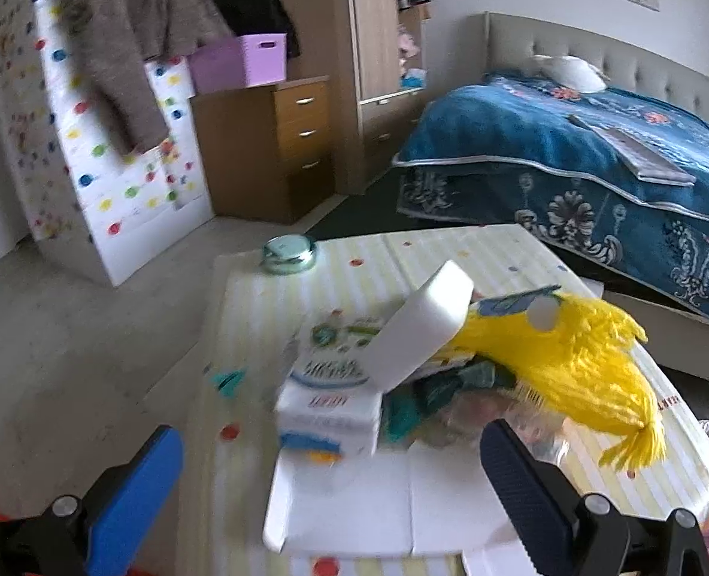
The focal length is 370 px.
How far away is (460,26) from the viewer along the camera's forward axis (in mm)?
1921

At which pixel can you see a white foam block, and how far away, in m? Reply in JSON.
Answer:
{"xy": [428, 324], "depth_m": 0.193}

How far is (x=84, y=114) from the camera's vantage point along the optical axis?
881 mm

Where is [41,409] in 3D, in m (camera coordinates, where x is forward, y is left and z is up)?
(0.720, 0.886, -0.319)

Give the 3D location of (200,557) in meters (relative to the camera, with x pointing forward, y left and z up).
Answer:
(0.169, 0.095, -0.166)

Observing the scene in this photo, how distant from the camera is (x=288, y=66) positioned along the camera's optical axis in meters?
1.409

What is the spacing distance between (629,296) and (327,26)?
143.9 cm

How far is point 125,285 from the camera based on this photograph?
3.938ft

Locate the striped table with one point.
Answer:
(452, 259)

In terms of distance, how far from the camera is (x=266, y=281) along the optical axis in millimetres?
411

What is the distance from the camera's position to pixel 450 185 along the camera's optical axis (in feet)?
2.102

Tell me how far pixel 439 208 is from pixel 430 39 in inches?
82.45

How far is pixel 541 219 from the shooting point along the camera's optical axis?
1.947ft

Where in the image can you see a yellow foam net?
[583, 366]

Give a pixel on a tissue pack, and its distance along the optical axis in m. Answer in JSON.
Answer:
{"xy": [326, 403], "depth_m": 0.209}

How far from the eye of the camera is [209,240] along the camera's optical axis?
142.6 centimetres

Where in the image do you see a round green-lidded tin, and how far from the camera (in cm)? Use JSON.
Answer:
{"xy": [288, 255], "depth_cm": 41.4}

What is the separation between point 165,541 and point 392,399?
59.0 cm

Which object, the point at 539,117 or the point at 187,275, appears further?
the point at 187,275

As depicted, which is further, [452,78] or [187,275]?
[452,78]

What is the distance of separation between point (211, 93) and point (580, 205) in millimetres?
1330

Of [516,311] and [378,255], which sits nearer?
[516,311]
